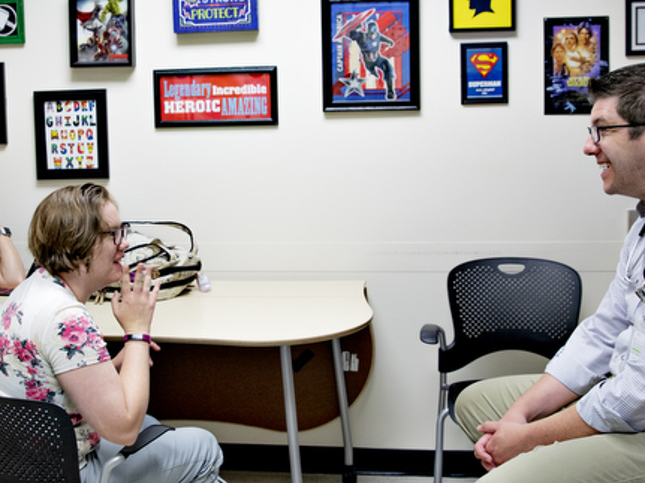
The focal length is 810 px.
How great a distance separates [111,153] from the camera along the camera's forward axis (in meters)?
3.24

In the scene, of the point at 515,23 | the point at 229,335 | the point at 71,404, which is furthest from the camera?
the point at 515,23

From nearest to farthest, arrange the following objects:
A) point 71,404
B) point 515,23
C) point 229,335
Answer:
point 71,404 → point 229,335 → point 515,23

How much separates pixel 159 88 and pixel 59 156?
1.65 feet

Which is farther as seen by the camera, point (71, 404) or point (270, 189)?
point (270, 189)

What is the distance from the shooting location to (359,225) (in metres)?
3.20

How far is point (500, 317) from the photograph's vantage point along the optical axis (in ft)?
9.63

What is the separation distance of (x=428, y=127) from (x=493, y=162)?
0.91 ft

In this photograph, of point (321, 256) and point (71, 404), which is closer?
point (71, 404)

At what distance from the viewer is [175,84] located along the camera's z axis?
3.17m

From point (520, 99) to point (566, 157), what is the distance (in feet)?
0.92

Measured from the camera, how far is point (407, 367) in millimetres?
3279

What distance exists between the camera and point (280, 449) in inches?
132

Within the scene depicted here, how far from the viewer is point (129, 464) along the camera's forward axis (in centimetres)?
207

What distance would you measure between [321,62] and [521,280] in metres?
1.11

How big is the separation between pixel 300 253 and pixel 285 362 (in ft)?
2.36

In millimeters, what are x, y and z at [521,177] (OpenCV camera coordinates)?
(753, -248, 3127)

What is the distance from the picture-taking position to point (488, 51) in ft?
10.0

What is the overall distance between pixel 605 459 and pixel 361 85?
1.73 meters

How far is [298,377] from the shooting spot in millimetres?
3304

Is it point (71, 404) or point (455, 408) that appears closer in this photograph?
point (71, 404)

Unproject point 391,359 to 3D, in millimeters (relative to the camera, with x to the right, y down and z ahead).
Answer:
(269, 465, 3279)

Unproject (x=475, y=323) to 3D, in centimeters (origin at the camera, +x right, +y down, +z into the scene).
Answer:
(54, 29, 295)
